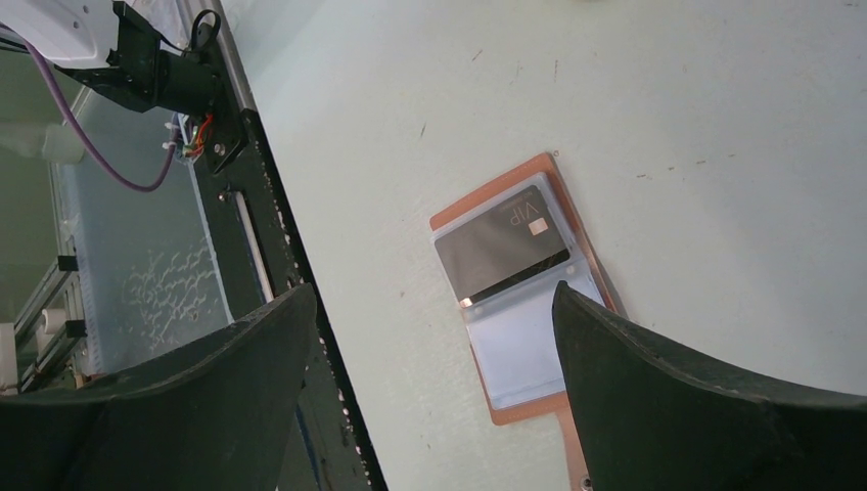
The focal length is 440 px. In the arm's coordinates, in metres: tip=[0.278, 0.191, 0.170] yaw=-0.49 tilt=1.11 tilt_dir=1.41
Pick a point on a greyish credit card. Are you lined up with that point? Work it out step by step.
Greyish credit card: pixel (507, 244)
Where the gripper would land if it went straight down: (571, 295)
Gap right in the image ≈ -0.037 m
Gap up in the image ≈ 0.033 m
Image right, in the arm's axes = (cos(yaw), sin(yaw)) = (cos(-0.49), sin(-0.49)) = (0.882, -0.471)
Image up, in the arm's axes = (-sin(yaw), cos(yaw)) = (0.471, 0.882)
Move = gap right × image right + gap up × image up = -0.037 × (0.882, -0.471) + 0.033 × (0.471, 0.882) = (-0.017, 0.047) m
New position = tip + move = (0.278, 0.191) + (-0.017, 0.047) = (0.261, 0.238) m
Length of the move = √((-0.017)² + 0.047²) = 0.050 m
Lined up (within 0.02 m)? 0.050 ≥ 0.02, so no
